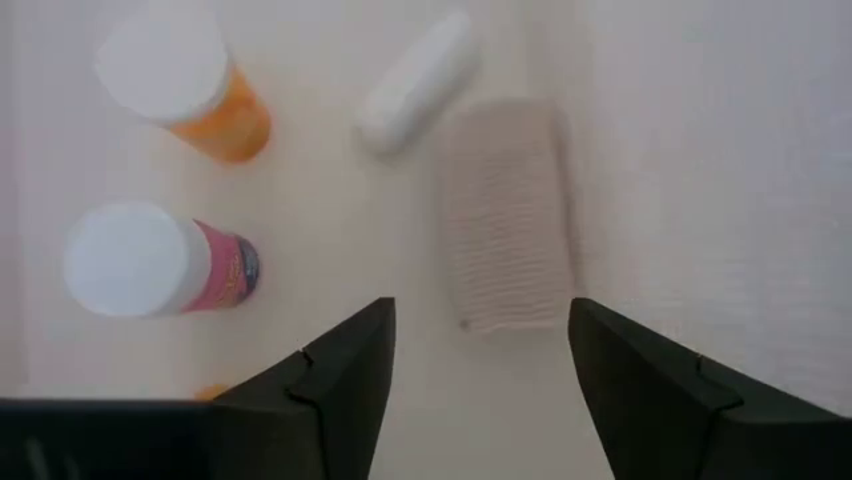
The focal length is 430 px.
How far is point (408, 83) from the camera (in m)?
0.214
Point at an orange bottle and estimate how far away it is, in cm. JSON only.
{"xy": [187, 91], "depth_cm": 15.9}
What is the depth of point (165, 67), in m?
0.160
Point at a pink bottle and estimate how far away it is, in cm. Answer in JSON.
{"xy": [152, 260], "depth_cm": 14.4}
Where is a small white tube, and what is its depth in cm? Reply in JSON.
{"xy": [416, 80], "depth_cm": 21.4}
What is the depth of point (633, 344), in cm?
7.6
